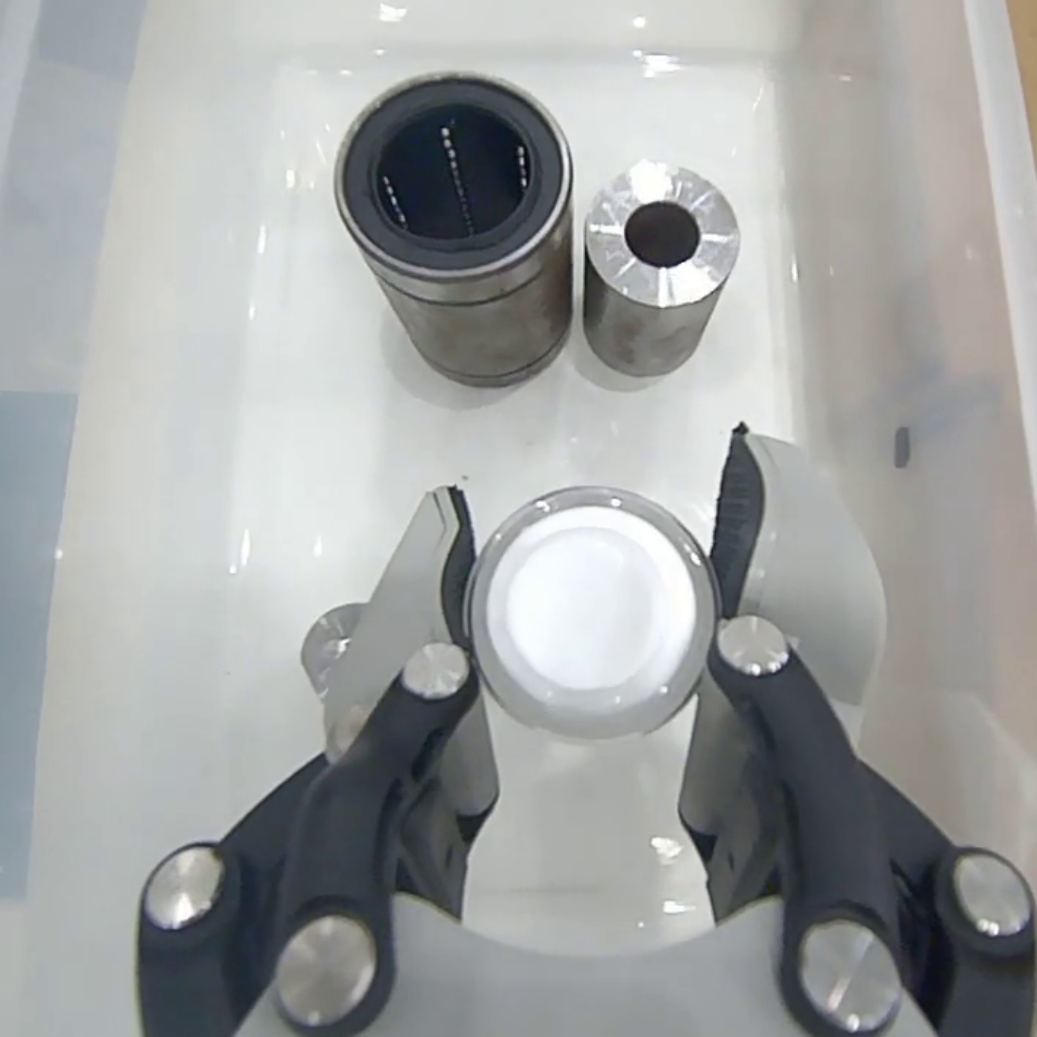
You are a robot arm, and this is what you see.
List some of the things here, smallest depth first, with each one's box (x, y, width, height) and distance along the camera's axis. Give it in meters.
1. small metal part: [798, 919, 105, 115]; 0.056 m
2. small metal part: [273, 914, 105, 117]; 0.056 m
3. small metal part: [141, 844, 84, 88]; 0.068 m
4. small metal part: [952, 852, 81, 86]; 0.069 m
5. small metal part: [401, 643, 69, 59]; 0.088 m
6. small metal part: [716, 615, 75, 62]; 0.089 m
7. silver metal cylinder: [583, 160, 158, 216]; 0.179 m
8. silver metal cylinder: [335, 74, 238, 313]; 0.187 m

